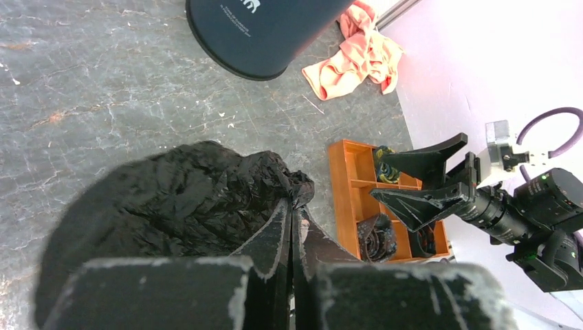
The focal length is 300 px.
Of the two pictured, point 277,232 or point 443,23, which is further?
point 443,23

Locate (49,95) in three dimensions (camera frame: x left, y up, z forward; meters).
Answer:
(0.317, 0.091, 0.378)

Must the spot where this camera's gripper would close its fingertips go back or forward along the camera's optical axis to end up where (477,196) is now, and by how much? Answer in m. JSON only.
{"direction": "forward", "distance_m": 0.211}

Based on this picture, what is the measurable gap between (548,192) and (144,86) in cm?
55.5

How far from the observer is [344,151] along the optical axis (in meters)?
0.617

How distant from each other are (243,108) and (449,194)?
373mm

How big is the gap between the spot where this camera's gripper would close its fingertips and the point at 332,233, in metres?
0.471

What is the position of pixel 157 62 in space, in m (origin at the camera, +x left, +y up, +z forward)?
(0.224, 0.168, 0.478)

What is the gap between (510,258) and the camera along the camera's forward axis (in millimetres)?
402

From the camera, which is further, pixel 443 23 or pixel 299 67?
pixel 443 23

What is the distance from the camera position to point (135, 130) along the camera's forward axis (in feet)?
1.406

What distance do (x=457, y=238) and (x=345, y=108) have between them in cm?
49.0

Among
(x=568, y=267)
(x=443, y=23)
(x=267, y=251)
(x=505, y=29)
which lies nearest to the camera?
(x=267, y=251)

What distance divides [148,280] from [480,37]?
3.115 feet

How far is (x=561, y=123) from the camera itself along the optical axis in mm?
648

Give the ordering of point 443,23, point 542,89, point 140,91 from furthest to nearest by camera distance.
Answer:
point 443,23 → point 542,89 → point 140,91

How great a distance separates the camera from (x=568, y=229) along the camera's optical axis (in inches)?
13.87

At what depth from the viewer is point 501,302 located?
3.1 centimetres

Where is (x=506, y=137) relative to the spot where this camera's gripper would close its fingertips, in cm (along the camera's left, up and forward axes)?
(-23.7, 5.0, 17.9)

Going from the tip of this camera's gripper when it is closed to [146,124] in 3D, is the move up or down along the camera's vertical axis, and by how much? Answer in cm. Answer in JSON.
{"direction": "up", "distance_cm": 8.0}

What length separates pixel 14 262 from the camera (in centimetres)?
31.8

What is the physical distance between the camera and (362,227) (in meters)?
0.574

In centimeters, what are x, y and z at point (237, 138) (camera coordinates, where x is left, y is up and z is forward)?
(10.4, 4.9, 52.6)

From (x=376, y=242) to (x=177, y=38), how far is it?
52.7cm

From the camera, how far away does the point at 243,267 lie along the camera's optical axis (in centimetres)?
3.5

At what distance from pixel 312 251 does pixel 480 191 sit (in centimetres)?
37.0

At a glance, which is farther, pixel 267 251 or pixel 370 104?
pixel 370 104
